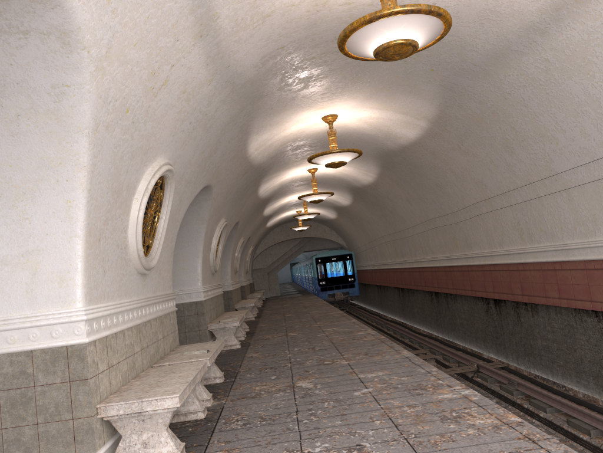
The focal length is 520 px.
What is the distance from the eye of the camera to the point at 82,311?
382cm

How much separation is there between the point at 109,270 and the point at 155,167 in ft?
4.00

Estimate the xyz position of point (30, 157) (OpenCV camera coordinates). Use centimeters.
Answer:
(-189, -48, 364)

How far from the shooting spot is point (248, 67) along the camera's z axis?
5877mm

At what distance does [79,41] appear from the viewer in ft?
10.0

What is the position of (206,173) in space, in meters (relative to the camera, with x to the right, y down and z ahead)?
(-1.41, -0.79, 7.75)

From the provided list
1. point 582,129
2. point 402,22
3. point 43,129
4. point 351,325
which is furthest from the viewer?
point 351,325

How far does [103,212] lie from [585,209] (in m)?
5.93

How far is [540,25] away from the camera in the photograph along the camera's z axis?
5.35 m

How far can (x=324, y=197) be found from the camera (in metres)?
14.1

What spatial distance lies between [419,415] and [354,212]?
52.8ft

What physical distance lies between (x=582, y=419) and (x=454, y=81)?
15.2 feet

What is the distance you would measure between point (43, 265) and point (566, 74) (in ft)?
18.2

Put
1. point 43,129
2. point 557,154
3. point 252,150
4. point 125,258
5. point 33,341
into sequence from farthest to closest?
1. point 252,150
2. point 557,154
3. point 125,258
4. point 33,341
5. point 43,129

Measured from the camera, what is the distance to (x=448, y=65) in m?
6.89

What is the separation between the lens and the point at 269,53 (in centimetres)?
591

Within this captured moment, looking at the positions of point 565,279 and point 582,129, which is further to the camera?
point 565,279

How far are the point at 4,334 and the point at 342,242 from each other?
995 inches

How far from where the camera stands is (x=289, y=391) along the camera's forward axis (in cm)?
574

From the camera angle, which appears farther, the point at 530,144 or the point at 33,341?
the point at 530,144

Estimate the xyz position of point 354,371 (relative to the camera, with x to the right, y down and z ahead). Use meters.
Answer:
(0.65, 1.77, 6.41)

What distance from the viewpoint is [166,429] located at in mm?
3951
